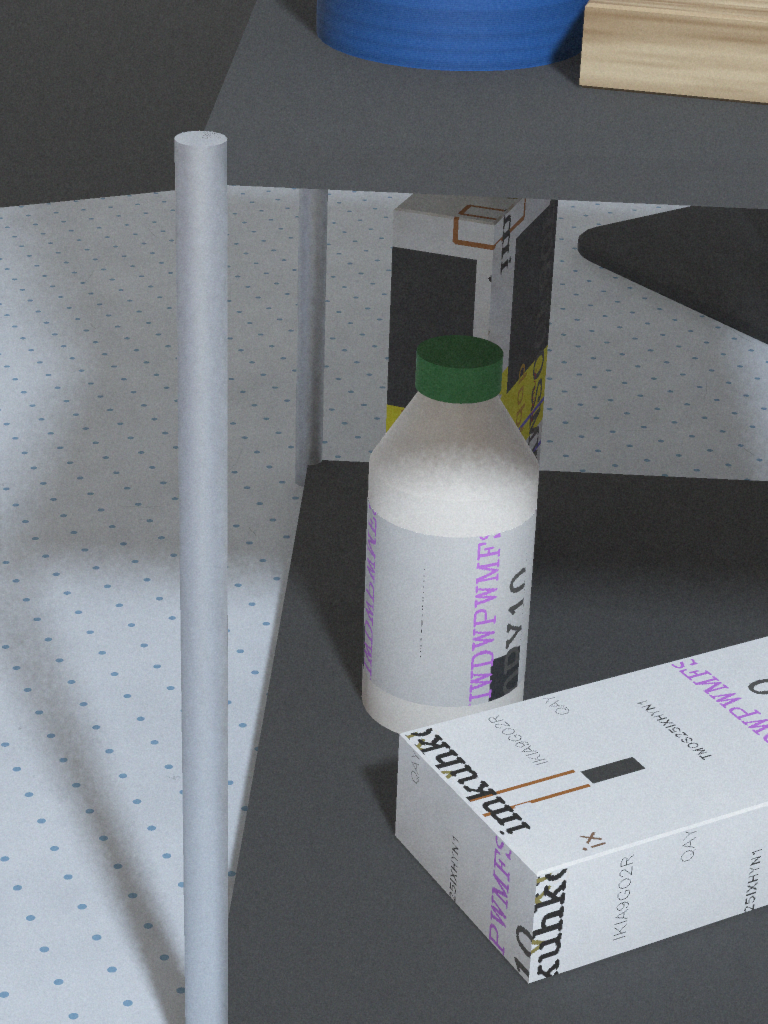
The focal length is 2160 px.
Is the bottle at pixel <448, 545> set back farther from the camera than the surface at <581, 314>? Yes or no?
No

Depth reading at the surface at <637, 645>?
849mm

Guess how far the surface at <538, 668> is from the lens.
831mm

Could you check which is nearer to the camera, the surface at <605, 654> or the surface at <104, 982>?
The surface at <104, 982>

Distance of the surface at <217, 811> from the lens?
593mm

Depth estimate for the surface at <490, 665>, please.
772mm

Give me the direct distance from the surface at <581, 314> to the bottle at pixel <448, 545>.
472mm

